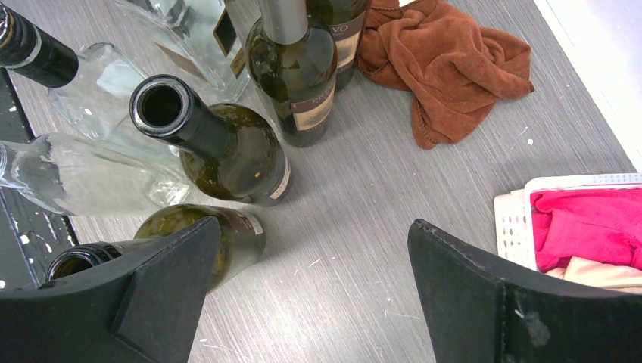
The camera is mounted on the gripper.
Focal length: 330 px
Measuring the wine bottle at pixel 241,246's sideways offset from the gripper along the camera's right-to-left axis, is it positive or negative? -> positive
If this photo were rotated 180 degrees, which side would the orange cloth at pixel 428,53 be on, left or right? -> left
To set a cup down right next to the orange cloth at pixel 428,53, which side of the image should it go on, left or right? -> right
